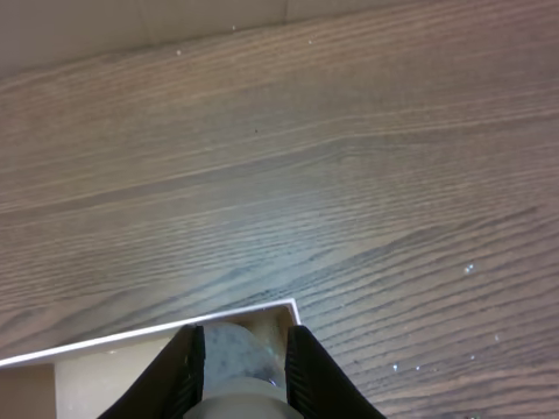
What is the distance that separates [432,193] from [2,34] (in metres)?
0.428

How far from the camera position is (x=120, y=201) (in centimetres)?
33.3

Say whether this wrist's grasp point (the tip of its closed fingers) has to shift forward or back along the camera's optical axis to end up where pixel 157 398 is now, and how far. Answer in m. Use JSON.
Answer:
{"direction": "back", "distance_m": 0.037}

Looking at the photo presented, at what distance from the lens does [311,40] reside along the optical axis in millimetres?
414

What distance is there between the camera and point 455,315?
0.324m

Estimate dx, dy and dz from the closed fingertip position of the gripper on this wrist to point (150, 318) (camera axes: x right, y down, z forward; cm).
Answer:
(-9.6, 5.5, 20.7)

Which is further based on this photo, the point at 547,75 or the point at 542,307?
the point at 547,75

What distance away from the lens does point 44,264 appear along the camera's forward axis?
0.311 meters

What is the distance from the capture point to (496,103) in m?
0.399

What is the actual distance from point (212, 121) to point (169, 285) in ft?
0.538

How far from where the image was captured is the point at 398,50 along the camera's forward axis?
1.359 feet

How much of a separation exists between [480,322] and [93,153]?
0.374 meters

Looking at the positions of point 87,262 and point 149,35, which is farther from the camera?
point 149,35

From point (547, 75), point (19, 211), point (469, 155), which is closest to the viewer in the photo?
point (19, 211)

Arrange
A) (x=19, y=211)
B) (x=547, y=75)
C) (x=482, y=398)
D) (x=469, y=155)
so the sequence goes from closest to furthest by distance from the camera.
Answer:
(x=482, y=398), (x=19, y=211), (x=469, y=155), (x=547, y=75)

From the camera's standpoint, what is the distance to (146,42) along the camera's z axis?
1.286 ft

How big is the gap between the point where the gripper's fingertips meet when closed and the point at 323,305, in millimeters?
232

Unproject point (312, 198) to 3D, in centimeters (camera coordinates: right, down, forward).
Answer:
(2.9, -1.0, 34.9)

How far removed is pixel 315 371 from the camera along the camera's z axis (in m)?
0.069

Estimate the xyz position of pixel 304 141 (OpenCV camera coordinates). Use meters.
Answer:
(0.023, -0.065, 0.368)

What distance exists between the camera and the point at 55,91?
1.221 ft

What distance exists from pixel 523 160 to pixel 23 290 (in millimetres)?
469

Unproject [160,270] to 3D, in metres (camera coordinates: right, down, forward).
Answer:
(-0.103, 0.052, 0.315)

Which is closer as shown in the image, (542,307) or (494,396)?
(494,396)

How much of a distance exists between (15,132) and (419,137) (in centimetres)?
40.1

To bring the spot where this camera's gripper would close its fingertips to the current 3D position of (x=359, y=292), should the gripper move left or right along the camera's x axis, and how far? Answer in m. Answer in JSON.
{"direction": "right", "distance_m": 0.076}

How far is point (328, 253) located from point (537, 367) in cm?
18.1
